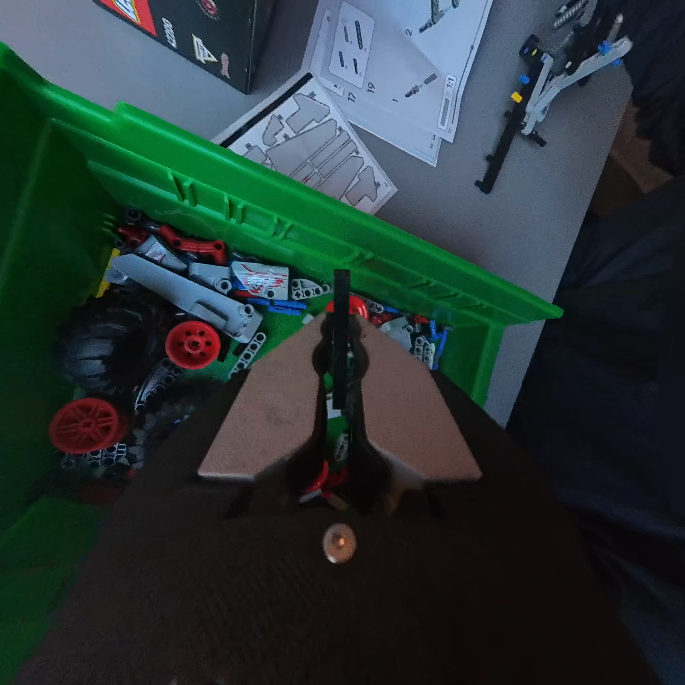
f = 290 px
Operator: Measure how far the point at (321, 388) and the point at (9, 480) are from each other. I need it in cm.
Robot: The real-world distance between the point at (321, 388) and the point at (9, 480) is approximately 17.4 cm.
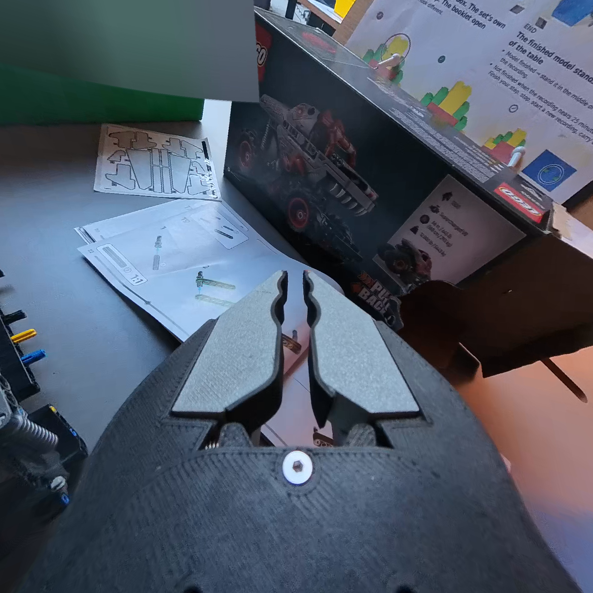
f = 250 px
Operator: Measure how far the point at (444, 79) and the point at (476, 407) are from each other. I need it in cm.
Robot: The real-world distance between the point at (444, 79) and the point at (476, 407) is approximately 32.3 cm.
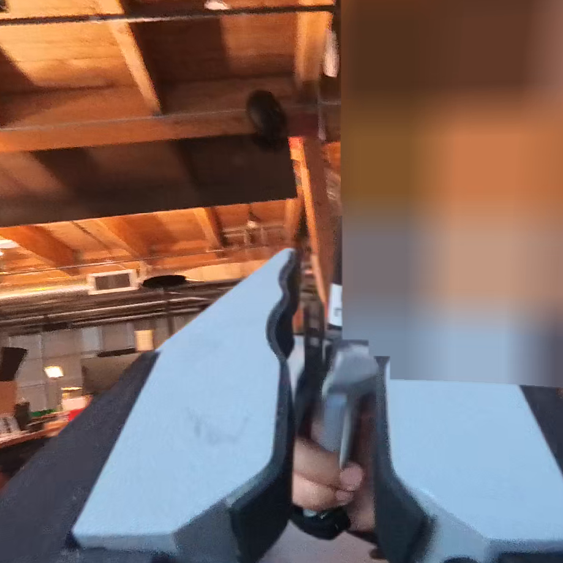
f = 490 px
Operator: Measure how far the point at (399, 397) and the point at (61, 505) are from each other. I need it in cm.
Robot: The real-world distance between the point at (399, 397) and the point at (61, 505) is approximately 5.2 cm.
